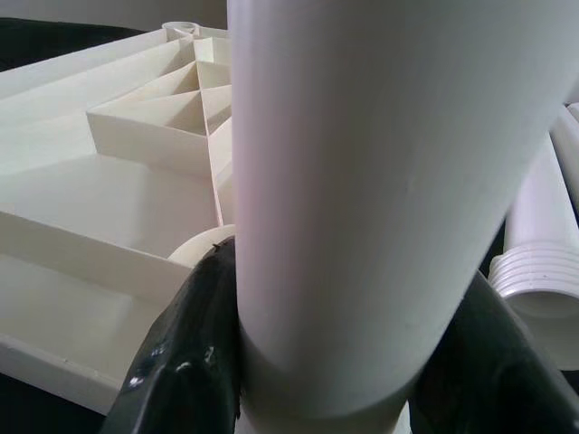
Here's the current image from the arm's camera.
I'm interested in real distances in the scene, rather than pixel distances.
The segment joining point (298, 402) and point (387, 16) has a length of 5.8 centimetres.
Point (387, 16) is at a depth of 4.1 centimetres.
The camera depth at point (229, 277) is 6.7 centimetres.
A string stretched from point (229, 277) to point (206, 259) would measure 0.7 centimetres.
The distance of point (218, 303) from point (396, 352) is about 3.0 centimetres.
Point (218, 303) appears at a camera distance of 6.2 centimetres.
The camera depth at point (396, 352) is 5.5 centimetres.
